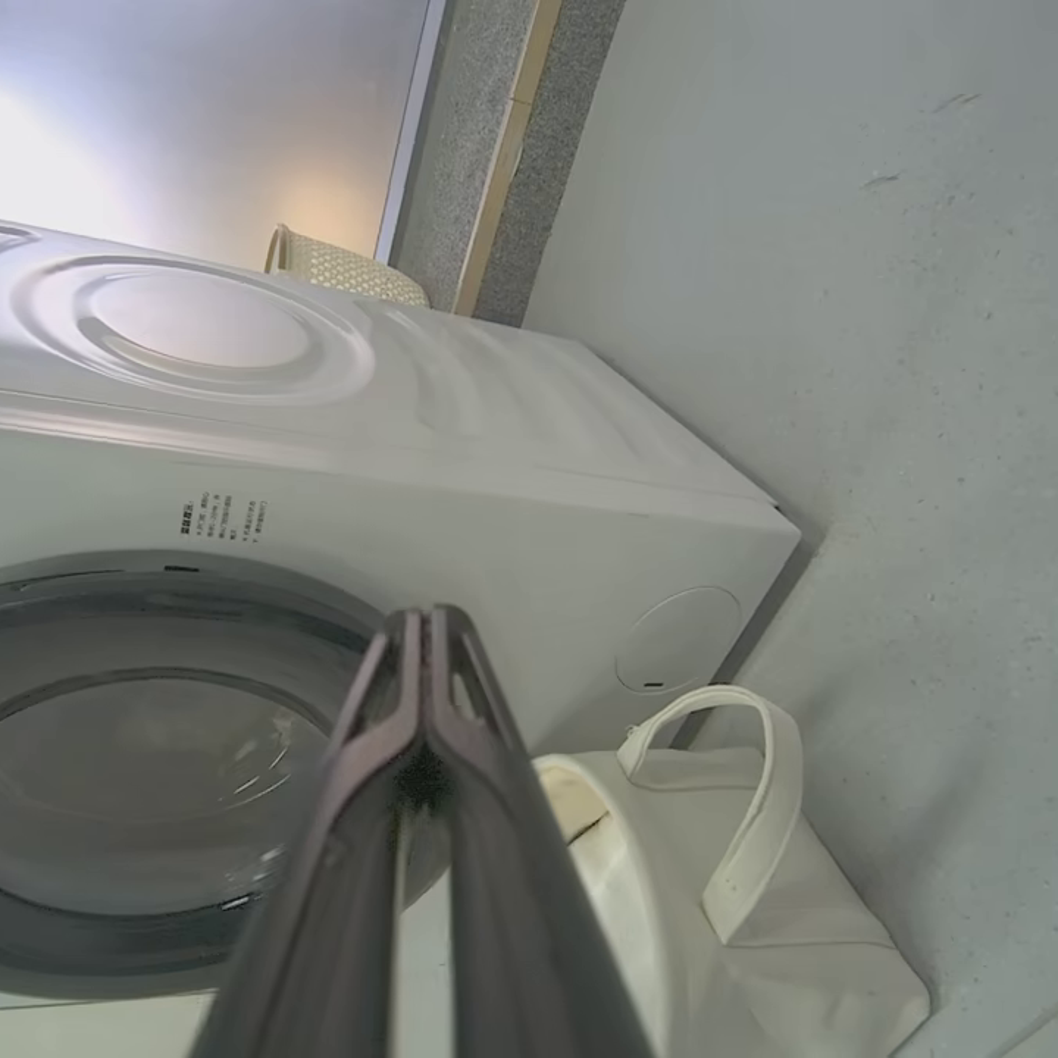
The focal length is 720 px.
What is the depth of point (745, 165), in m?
0.70
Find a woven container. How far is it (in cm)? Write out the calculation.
Position in the image: (344, 268)
Edges: (269, 247), (417, 284)
Span in pixels = √((417 - 269)² + (284 - 247)²) = 153 px
True span ≈ 23.8 cm
Depth = focal length × true span / span in pixels = 720 × 23.8 / 153 = 112.0 cm
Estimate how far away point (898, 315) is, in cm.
52.4
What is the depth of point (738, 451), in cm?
66.3
